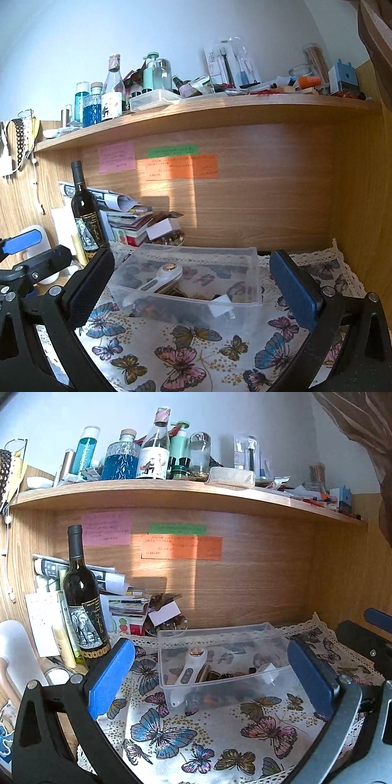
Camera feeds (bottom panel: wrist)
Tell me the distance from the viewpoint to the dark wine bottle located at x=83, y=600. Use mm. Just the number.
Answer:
268
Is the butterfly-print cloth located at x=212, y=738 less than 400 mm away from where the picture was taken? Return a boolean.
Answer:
true
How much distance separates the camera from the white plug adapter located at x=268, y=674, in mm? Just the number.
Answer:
251
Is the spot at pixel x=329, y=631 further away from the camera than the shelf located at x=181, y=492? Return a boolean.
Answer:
true
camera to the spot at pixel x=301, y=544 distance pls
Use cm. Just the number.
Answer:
49.6
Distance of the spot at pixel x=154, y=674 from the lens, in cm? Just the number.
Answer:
32.5
